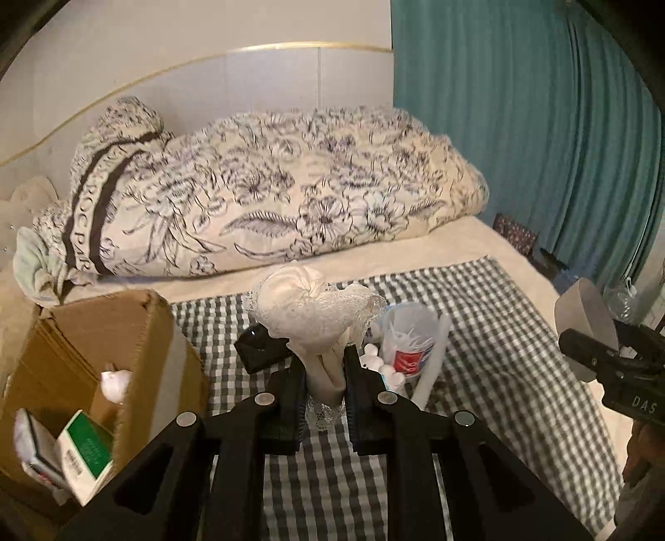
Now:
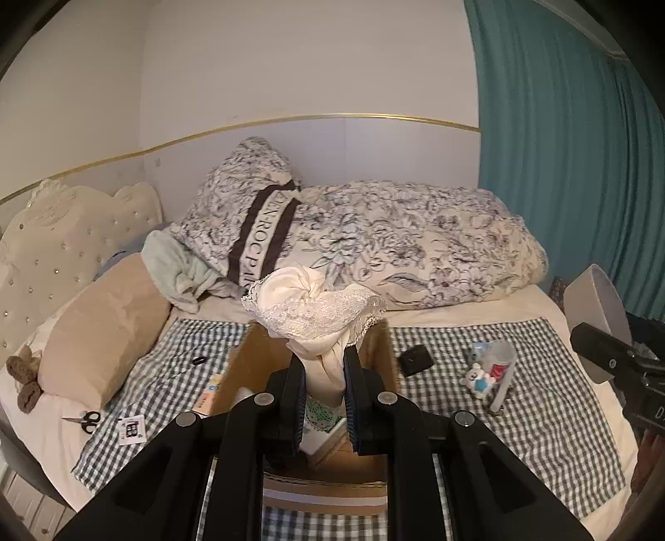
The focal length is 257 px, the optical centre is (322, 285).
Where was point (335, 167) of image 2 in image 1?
[218, 111]
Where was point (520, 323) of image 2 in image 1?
[453, 267]
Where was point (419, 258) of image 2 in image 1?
[283, 188]
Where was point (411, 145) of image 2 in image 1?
[306, 72]
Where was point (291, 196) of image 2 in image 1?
[134, 149]
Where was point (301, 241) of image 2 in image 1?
[126, 199]
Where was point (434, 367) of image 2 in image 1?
hidden
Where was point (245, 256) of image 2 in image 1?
[74, 233]
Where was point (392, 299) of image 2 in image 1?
[244, 251]
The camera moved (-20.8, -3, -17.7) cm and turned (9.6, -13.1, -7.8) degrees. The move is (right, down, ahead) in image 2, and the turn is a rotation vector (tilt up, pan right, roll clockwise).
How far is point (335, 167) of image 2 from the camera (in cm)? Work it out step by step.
In image 1: (218, 111)
Lens distortion: too large to triangulate
Estimated depth ≈ 121.9 cm
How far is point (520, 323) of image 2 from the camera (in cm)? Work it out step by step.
In image 1: (453, 267)
Lens distortion: too large to triangulate
Estimated depth ≈ 53.7 cm
